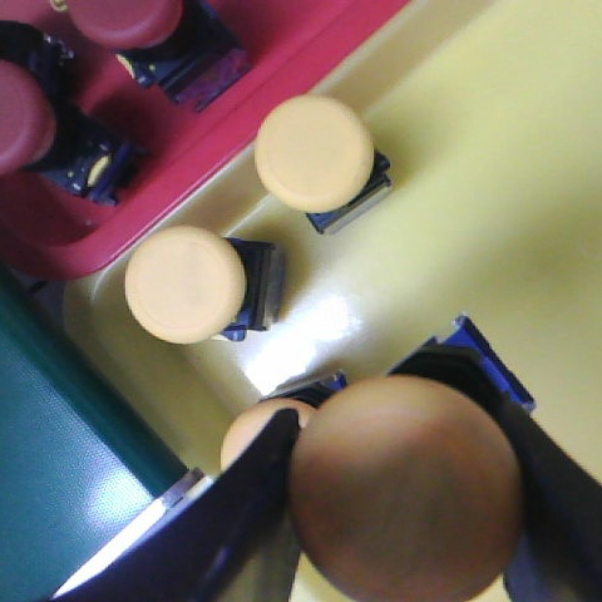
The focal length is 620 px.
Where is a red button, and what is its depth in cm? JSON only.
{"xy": [25, 118], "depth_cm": 20.0}
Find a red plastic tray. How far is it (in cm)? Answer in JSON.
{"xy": [55, 235], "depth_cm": 25.8}
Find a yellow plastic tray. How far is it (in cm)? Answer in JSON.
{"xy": [593, 156], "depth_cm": 26.7}
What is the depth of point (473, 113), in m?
0.271
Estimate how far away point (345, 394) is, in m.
0.098
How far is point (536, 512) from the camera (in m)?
0.085
